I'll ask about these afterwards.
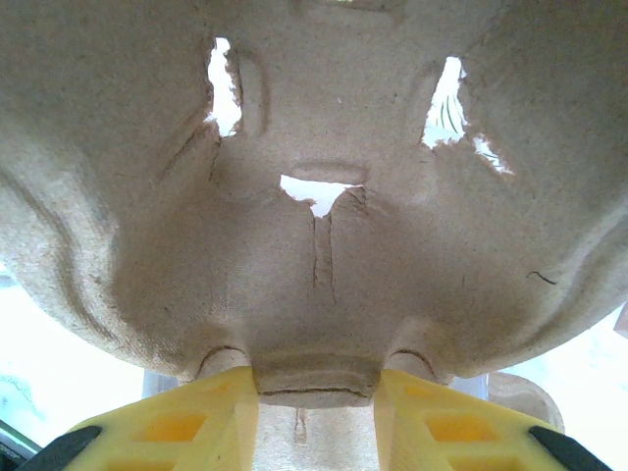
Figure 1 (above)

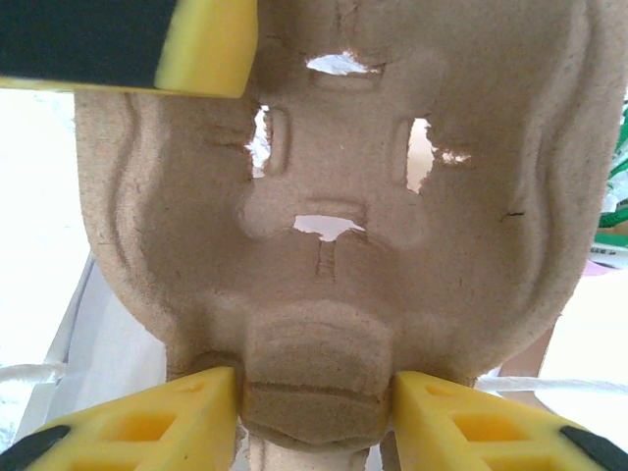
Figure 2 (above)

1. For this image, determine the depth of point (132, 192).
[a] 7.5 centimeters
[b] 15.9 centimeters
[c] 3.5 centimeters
a
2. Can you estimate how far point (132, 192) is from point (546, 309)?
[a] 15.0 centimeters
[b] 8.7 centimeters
b
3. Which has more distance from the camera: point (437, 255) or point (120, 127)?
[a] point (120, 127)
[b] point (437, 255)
b
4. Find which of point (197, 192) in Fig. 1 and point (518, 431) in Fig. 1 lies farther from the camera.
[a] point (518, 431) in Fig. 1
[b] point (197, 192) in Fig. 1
b
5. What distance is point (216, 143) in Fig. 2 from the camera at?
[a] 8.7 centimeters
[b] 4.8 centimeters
a
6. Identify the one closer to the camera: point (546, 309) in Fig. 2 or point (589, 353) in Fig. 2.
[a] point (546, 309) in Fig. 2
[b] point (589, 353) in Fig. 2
a
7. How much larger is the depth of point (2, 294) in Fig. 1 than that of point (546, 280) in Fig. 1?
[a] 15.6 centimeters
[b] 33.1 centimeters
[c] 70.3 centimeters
b
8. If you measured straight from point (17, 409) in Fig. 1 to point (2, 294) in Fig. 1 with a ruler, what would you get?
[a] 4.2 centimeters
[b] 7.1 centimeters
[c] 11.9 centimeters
c
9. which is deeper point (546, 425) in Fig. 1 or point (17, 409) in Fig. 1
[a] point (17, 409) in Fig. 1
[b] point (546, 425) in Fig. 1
a
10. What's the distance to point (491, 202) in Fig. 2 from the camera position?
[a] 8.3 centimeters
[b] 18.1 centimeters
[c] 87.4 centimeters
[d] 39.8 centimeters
a
